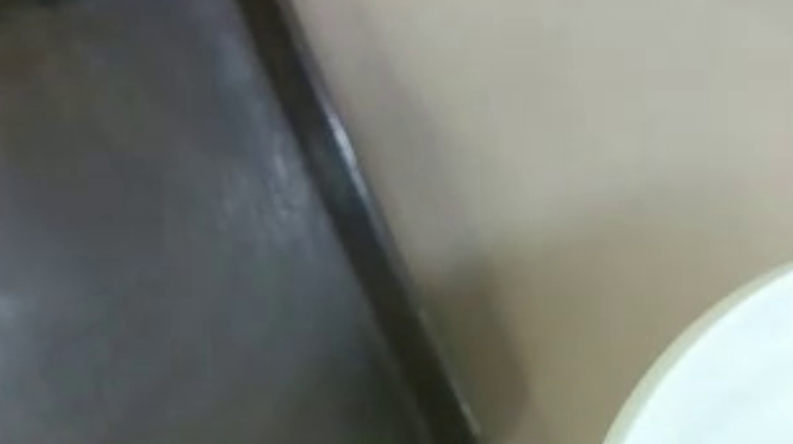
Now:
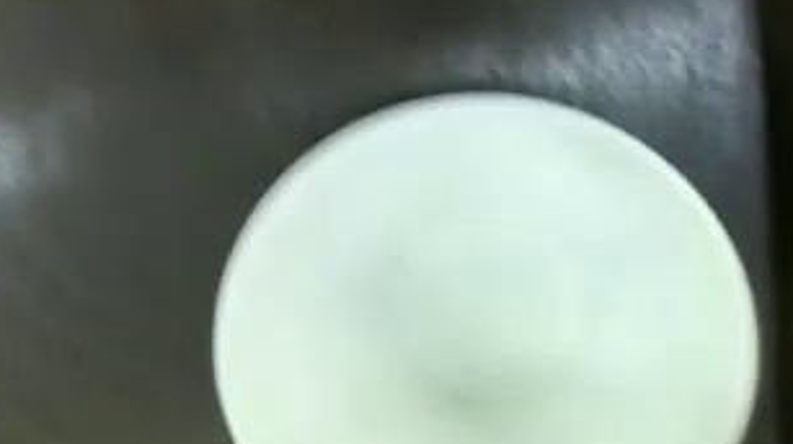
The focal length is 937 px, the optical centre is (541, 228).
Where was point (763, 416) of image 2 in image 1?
[393, 385]
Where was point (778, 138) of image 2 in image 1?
[312, 155]
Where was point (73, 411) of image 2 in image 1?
out of view
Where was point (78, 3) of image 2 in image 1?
out of view
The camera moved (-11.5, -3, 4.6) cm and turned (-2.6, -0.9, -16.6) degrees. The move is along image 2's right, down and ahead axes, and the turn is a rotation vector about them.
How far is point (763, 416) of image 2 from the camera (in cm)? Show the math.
Same point in image 1: (393, 385)
Lens distortion: small
Corrected for the turn = (393, 385) rotated by (2.6, 0.9, 16.6) degrees = (376, 296)
Disparity in x = 376 − 763 = -387 px
Pixels from centre = 376 − 541 = -165 px
Depth = (focal length × move right − pixels from centre × move ahead) / disparity = (937 × (-11.5) − (-165) × 4.6) / (-387) = (-10775.5 − (-759)) / (-387) = -10016.5 / (-387) = 25.9 cm
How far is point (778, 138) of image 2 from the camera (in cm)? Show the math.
Same point in image 1: (312, 155)
Lens distortion: small
Corrected for the turn = (312, 155) rotated by (2.6, 0.9, 16.6) degrees = (363, 52)
Disparity in x = 363 − 778 = -415 px
Pixels from centre = 363 − 541 = -178 px
Depth = (focal length × move right − pixels from centre × move ahead) / disparity = (937 × (-11.5) − (-178) × 4.6) / (-415) = (-10775.5 − (-818.8)) / (-415) = -9956.7 / (-415) = 24.0 cm
